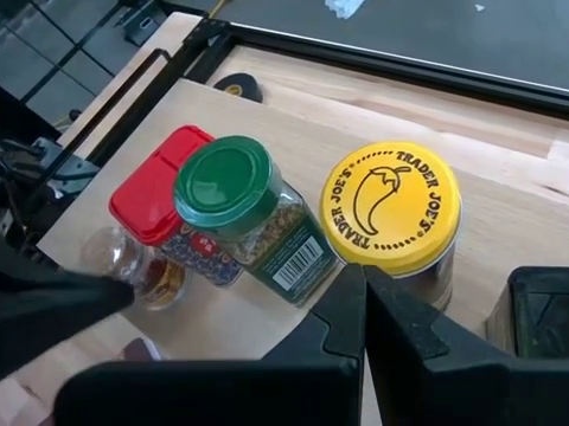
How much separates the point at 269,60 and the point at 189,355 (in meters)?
0.47

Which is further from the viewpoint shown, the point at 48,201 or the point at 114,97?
the point at 114,97

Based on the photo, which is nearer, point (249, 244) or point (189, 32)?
point (249, 244)

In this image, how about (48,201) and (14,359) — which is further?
(48,201)

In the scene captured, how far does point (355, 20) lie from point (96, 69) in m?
1.46

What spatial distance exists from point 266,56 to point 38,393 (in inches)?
20.46

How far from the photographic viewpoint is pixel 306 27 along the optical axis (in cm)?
186.8

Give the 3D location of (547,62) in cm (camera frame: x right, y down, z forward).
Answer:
(97.5, -56.3, 131.8)

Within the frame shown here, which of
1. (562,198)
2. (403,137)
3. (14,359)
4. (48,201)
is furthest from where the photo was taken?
(48,201)

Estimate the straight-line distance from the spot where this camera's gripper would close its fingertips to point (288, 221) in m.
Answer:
0.08

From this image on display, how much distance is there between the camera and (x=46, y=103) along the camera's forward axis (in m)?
2.28

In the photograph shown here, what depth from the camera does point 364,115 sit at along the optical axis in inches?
18.75

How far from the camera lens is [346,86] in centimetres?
50.8

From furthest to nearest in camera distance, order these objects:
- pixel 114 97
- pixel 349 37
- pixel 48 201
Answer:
1. pixel 349 37
2. pixel 114 97
3. pixel 48 201

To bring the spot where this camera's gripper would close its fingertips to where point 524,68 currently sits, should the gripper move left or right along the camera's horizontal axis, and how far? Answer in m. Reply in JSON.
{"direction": "right", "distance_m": 0.874}

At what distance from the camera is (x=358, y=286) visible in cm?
8.6

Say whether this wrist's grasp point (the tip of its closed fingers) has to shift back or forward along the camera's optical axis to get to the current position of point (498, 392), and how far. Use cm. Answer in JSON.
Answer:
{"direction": "back", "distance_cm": 7.2}

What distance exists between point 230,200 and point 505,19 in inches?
70.48

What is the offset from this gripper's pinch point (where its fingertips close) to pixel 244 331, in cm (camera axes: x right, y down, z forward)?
(-4.7, 5.5, 13.6)

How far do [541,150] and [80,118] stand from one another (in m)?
0.69

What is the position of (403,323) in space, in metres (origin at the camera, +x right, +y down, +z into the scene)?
(0.022, 0.020, 0.067)

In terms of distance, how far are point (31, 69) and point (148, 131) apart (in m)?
2.68

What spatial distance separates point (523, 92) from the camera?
0.40 metres

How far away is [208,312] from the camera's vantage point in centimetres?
25.6

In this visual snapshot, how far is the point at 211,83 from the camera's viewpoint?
0.60 metres

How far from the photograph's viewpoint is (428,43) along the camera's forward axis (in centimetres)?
155.6

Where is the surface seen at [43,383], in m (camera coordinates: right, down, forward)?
(-0.266, 0.191, 0.457)
